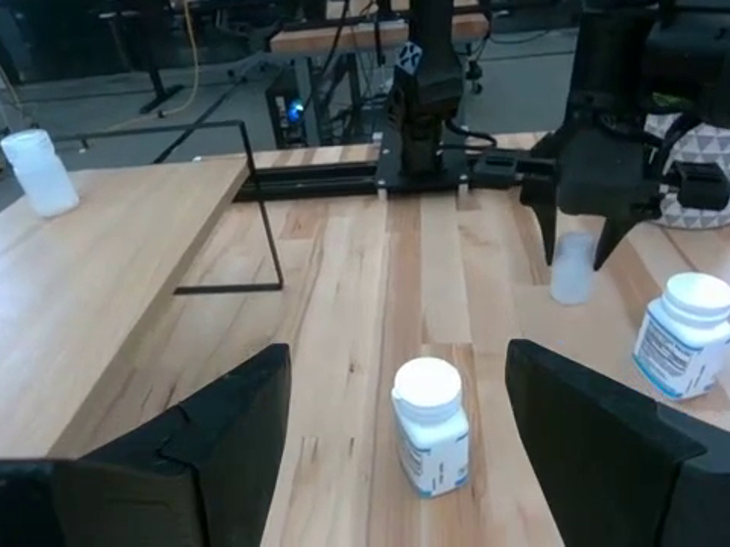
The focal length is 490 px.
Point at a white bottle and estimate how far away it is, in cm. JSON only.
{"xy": [431, 426], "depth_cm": 28.8}
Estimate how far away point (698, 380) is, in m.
0.345
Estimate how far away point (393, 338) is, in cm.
44.6
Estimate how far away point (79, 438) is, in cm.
21.8
